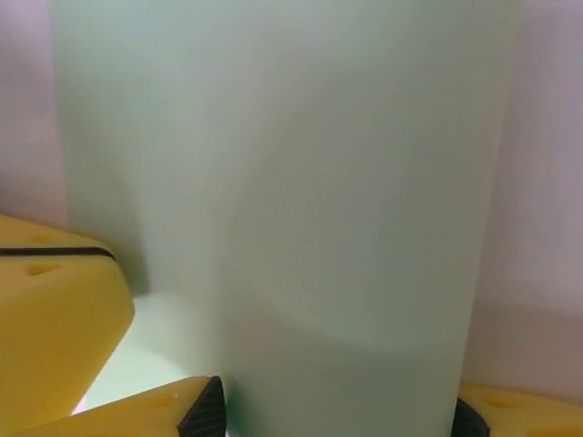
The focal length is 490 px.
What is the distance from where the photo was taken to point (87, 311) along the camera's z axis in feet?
0.290

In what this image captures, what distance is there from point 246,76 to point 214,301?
0.042 m

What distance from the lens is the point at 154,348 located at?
102mm

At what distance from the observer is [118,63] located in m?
0.086

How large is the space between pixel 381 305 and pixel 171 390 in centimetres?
3.8

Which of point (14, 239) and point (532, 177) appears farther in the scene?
point (14, 239)

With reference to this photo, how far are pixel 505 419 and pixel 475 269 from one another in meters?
0.022

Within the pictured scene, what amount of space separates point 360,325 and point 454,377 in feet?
0.059

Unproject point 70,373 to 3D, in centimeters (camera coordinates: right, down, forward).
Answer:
(-3.8, 2.7, 8.6)

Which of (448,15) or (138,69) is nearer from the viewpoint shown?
(448,15)

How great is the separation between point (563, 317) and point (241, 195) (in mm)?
54

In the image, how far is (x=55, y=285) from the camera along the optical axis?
0.273 feet

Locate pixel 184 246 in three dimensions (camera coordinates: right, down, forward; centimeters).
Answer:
(-2.0, 0.5, 9.2)

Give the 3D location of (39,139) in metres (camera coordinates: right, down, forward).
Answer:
(-0.049, -0.015, 0.097)

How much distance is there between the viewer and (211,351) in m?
0.097

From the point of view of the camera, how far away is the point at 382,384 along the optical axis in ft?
0.265

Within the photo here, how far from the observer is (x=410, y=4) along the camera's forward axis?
0.065 m

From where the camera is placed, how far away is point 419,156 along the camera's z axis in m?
0.070

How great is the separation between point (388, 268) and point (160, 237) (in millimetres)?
44

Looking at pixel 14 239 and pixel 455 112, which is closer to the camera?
pixel 455 112

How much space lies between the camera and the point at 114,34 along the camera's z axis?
8.5 cm
